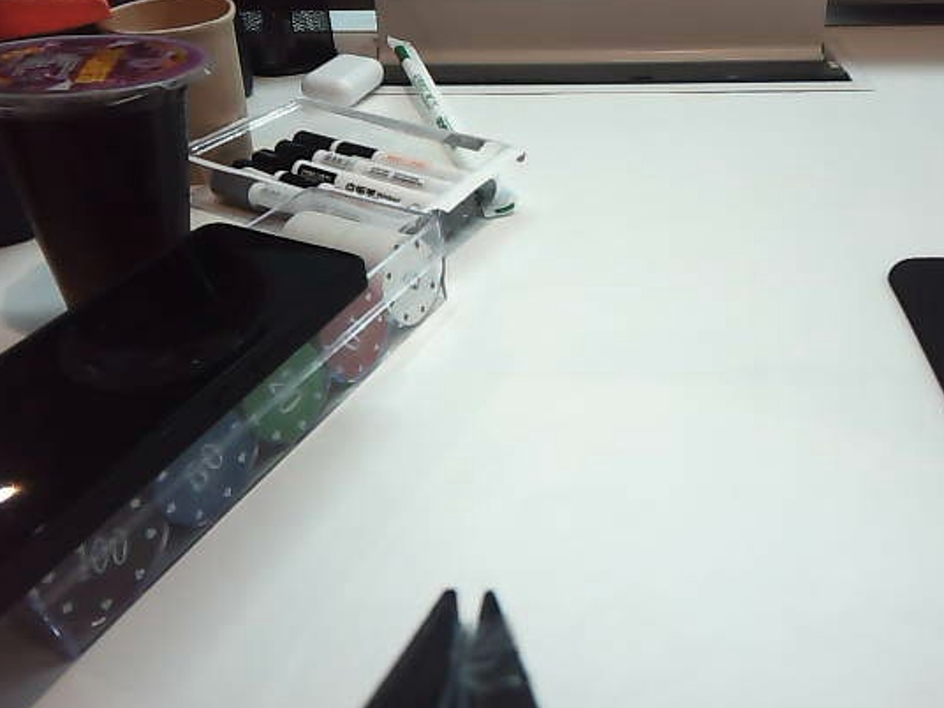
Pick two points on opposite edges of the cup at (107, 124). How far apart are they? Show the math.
Physical span ≈ 8.9 cm
Endpoints: (64, 37), (168, 245)
Apparent span = sqrt((168 - 64)^2 + (245 - 37)^2) = 233 px
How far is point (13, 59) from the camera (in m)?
0.293
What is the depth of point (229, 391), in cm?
24.4
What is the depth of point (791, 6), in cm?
64.1
